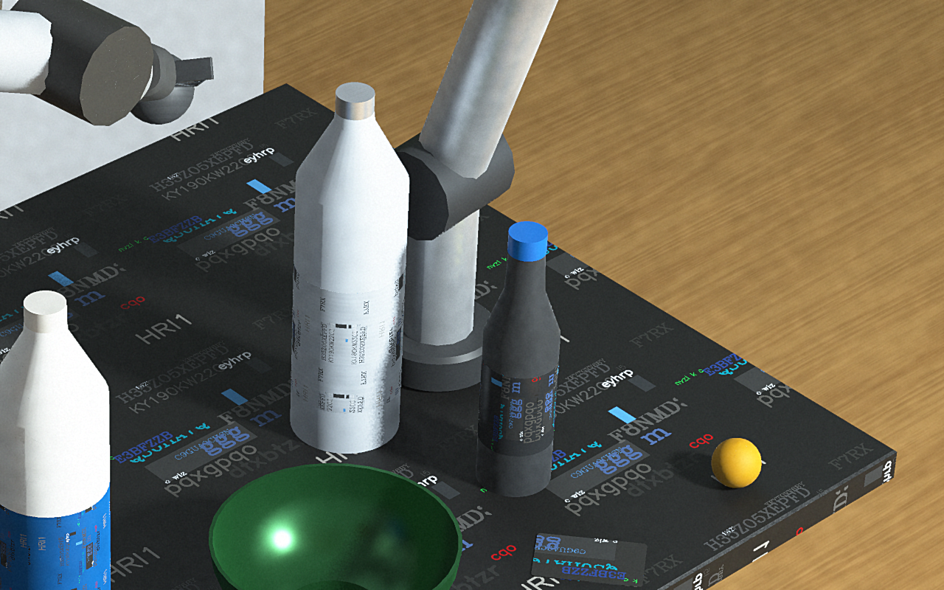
### Estimate the camera's range to the bottle located at (x=349, y=282).
a: 5.4 m b: 3.1 m
b: 3.1 m

### What's the camera's distance to the card located at (x=589, y=560)?
a: 3.1 m b: 1.8 m
a: 3.1 m

### Guess how far the point at (x=562, y=490) is from the lens.
a: 3.2 m b: 4.8 m
a: 3.2 m

### What's the distance to the point at (x=141, y=80) from the camera position?
a: 1.5 m b: 11.0 m c: 2.9 m d: 5.6 m
c: 2.9 m

### How much farther off is the point at (x=882, y=209) than the point at (x=469, y=18)?
a: 1.1 m b: 3.2 m c: 1.9 m d: 0.6 m
c: 1.9 m

### Depth reading at the point at (x=20, y=499)?
a: 0.7 m b: 2.8 m c: 1.5 m d: 0.4 m
b: 2.8 m

### What distance separates the point at (x=524, y=395) from the camera?
a: 1.4 m b: 14.2 m c: 6.6 m d: 3.1 m
d: 3.1 m

### How far back from the lens is the point at (x=363, y=282)?
a: 3.1 m b: 0.9 m c: 1.7 m d: 0.5 m
a: 3.1 m

